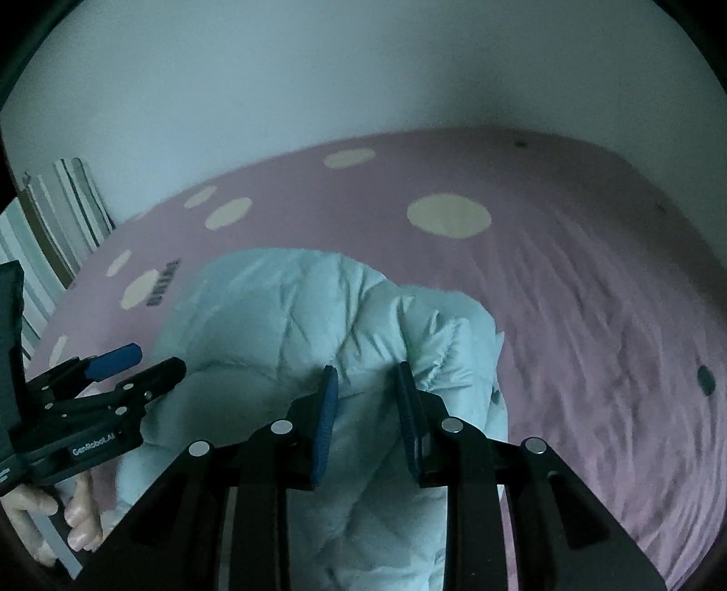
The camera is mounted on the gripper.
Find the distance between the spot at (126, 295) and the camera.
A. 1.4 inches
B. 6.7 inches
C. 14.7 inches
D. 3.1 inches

C. 14.7 inches

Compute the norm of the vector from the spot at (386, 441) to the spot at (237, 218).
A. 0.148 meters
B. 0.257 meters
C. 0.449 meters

C. 0.449 meters

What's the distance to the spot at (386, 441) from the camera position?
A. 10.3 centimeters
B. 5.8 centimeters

A. 10.3 centimeters

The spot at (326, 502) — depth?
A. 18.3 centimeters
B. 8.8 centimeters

B. 8.8 centimeters

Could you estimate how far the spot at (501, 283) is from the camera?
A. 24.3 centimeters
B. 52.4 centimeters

A. 24.3 centimeters

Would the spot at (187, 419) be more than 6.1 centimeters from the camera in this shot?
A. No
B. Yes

B. Yes

